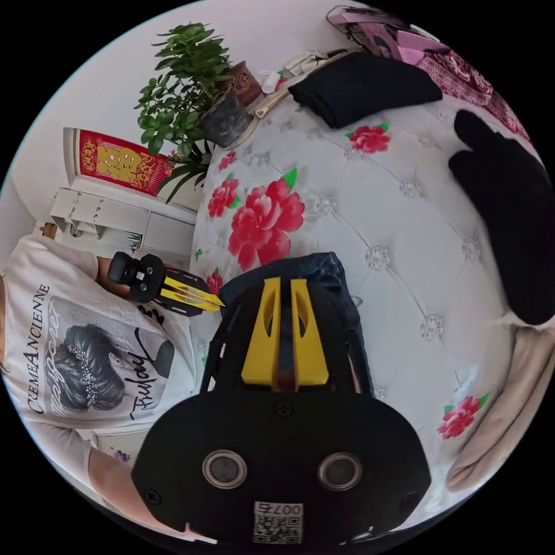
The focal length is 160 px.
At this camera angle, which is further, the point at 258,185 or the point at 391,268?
the point at 258,185

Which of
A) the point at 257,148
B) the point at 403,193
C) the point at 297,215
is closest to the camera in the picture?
the point at 403,193

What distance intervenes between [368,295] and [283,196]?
0.223m

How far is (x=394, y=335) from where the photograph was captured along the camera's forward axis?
161mm

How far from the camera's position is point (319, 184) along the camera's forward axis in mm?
236

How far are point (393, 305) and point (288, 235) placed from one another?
0.187 metres

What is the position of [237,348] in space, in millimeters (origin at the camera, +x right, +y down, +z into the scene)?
(-19, 30, 72)

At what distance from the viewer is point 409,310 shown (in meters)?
0.154

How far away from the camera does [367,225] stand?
19.1cm

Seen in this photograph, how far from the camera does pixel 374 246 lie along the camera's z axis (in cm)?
18.5

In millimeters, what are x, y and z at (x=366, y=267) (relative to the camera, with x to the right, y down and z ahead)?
(113, -21, 189)

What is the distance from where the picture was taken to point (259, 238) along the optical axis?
0.295m

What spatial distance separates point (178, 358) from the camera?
34.8 cm

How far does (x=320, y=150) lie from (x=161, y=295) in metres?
0.368

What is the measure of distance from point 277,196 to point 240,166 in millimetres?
209

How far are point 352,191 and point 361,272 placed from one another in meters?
0.124

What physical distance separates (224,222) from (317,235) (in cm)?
24.9

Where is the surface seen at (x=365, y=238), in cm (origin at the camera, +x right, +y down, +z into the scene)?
(11.6, -6.0, 19.2)

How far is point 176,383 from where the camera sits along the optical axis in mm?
331

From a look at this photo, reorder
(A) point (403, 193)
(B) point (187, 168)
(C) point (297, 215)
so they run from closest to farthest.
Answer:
(A) point (403, 193)
(C) point (297, 215)
(B) point (187, 168)

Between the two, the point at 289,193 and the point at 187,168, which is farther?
the point at 187,168

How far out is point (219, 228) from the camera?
0.376m

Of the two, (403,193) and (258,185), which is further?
(258,185)
